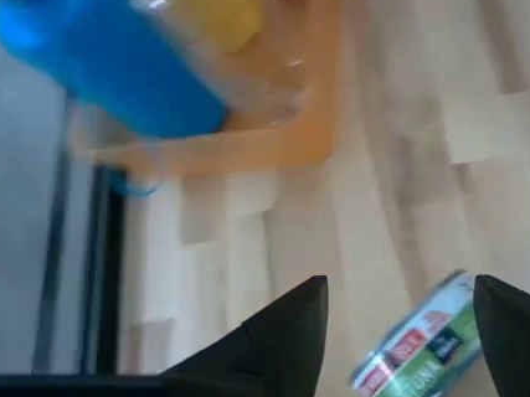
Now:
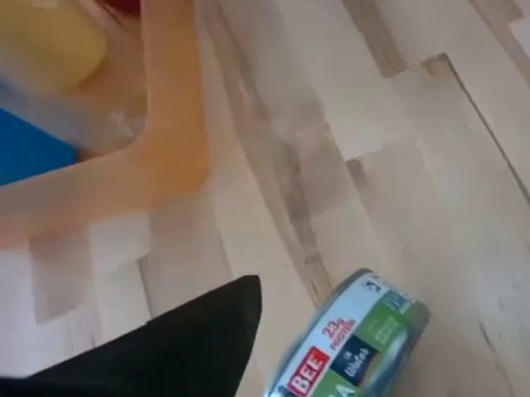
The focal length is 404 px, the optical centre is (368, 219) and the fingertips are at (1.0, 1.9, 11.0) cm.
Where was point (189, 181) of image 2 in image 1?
[314, 157]
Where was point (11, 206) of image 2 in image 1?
[181, 152]
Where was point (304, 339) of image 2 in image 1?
[408, 320]
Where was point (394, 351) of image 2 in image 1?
[476, 345]
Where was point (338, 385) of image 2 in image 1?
[429, 360]
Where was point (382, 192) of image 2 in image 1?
[483, 199]
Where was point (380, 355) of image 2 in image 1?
[464, 345]
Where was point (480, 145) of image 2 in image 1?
out of view
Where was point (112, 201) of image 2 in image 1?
[251, 160]
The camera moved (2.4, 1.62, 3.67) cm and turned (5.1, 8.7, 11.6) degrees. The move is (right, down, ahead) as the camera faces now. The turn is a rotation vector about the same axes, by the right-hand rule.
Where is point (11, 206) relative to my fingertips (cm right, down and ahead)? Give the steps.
Same point in image 1: (181, 152)
Lens distortion: small
With the camera's turn undone = (181, 152) rotated by (-5.1, -8.7, -11.6) degrees = (95, 233)
Disparity in x = 95 - 11 = 84 px
Pixels from centre = 95 - 368 = -273 px
Depth = (focal length * move right - pixels from centre * move ahead) / disparity = (404 * 2.4 - (-273) * 3.67) / 84 = (969.6 - (-1001.91)) / 84 = 1971.51 / 84 = 23.5 cm
Right of the camera ≈ -21.1 cm
Down from the camera ≈ -0.8 cm
Offset = (right, down, depth) - fingertips = (-21.1, -0.8, 23.5) - (1.0, 1.9, 11.0) = (-22.1, -2.7, 12.5) cm
Is that point where the fingertips would close? no
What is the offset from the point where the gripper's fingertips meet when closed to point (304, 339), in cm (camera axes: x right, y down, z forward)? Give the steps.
Same point in image 1: (408, 320)
Lens distortion: small
With the camera's turn undone = (408, 320) rotated by (-5.1, -8.7, -11.6) degrees = (371, 354)
Disparity in x = 371 - 304 = 67 px
Pixels from centre = 371 - 368 = 3 px
Depth = (focal length * move right - pixels from centre * move ahead) / disparity = (404 * 2.4 - 3 * 3.67) / 67 = (969.6 - 11.01) / 67 = 958.59 / 67 = 14.3 cm
Right of the camera = (x - centre x) * depth / focal length = (304 - 368) * 14.3 / 404 = -2.3 cm
Down from the camera = (y - centre y) * depth / focal length = (339 - 219) * 14.3 / 404 = 4.2 cm
Offset = (right, down, depth) - fingertips = (-2.3, 4.2, 14.3) - (1.0, 1.9, 11.0) = (-3.3, 2.3, 3.3) cm
Is that point where the fingertips would close? no
